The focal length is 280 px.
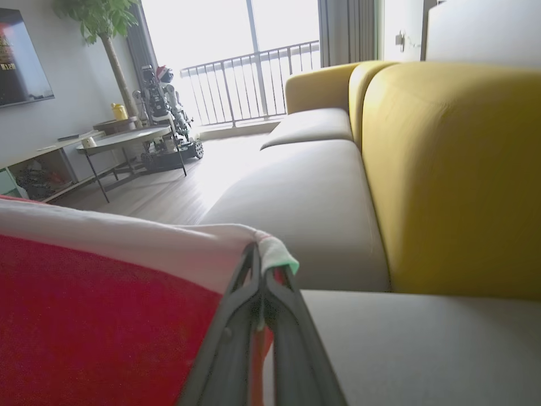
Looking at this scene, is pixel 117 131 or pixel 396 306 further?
pixel 117 131

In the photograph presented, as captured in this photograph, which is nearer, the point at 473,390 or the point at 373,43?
the point at 473,390

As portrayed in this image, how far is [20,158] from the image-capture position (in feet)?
6.764

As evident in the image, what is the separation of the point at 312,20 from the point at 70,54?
9.058ft

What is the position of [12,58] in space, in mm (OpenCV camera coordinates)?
(-2187, -1236, 2275)

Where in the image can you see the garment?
(48,304)

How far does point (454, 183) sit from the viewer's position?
476 mm

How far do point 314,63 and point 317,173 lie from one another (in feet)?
10.204

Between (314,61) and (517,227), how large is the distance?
146.23 inches

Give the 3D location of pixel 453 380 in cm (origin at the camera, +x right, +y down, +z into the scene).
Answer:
(22.2, 21.4, 32.1)

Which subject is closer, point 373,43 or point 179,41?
point 373,43

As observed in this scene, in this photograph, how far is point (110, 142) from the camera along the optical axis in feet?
7.545

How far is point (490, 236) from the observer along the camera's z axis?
0.482 m

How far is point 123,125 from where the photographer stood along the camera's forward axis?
297.7 cm

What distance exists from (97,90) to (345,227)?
142.77 inches

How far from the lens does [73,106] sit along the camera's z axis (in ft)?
9.557

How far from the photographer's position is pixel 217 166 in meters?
2.866

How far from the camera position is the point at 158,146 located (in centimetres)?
318.9
